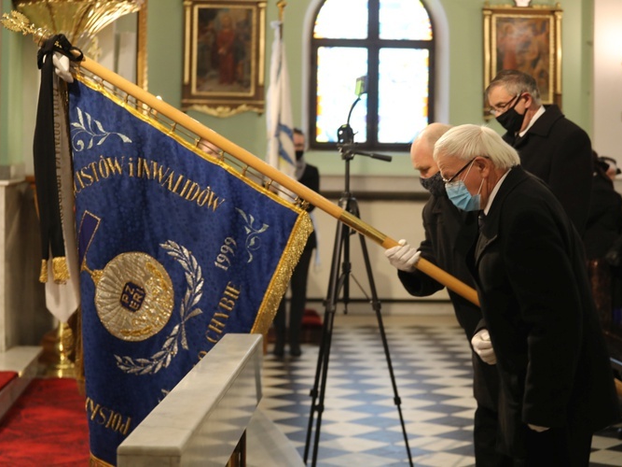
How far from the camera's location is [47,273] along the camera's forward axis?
15.7 feet

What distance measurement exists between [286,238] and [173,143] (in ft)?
2.11

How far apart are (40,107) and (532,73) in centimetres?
955

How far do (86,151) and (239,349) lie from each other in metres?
1.58

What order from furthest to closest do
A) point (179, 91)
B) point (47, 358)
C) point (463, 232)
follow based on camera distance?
point (179, 91), point (47, 358), point (463, 232)

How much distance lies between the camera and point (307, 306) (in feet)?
42.0

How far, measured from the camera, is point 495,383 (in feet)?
13.3

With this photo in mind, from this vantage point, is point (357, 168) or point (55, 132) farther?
point (357, 168)

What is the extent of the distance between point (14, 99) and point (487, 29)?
6839 millimetres

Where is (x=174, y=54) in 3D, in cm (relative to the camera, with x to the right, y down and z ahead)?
(-164, -215, 1294)

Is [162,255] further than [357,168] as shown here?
No

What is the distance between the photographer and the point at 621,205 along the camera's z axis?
8758 mm

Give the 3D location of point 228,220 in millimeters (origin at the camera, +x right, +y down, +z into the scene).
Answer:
(-363, -55, 4711)

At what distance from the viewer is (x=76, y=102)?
4.70 metres

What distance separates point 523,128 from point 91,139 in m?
1.93

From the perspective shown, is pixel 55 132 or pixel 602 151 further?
pixel 602 151

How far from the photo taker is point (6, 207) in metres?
6.85

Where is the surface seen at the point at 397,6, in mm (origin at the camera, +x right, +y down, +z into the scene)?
(1098, -2875, 13600)

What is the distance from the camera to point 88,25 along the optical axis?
25.0 feet

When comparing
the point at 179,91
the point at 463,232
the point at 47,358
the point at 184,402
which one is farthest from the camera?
the point at 179,91

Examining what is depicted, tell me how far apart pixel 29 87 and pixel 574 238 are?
5890 mm

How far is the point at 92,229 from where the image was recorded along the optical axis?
470 centimetres

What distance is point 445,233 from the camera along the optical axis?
174 inches
